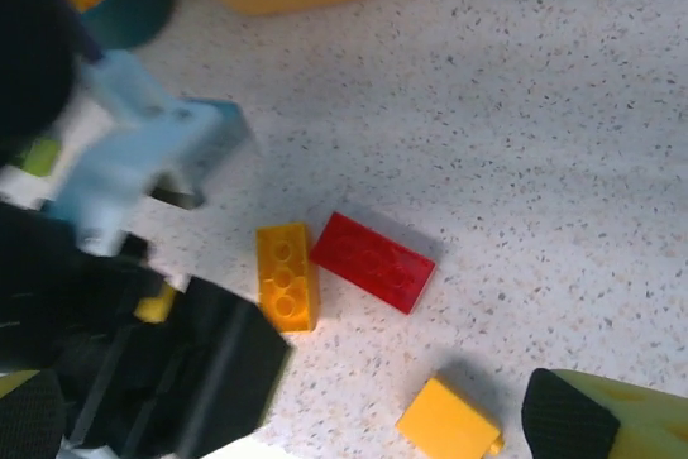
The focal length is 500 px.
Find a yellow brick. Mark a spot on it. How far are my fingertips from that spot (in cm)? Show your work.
Where the fingertips would meet: pixel (292, 395), depth ≈ 9.3 cm
Yellow brick: pixel (442, 424), depth ≈ 23.6 cm
Ahead = object depth - fingertip depth = 23.6 - 9.3 = 14.3 cm
Right of the fingertips ≈ 7.4 cm
Down from the fingertips ≈ 6.8 cm
Total distance = sqrt(ahead^2 + right^2 + down^2) = sqrt(14.3^2 + 7.4^2 + 6.8^2) = 17.5 cm
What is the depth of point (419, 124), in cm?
30.0
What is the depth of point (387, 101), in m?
0.31
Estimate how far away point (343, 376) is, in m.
0.29
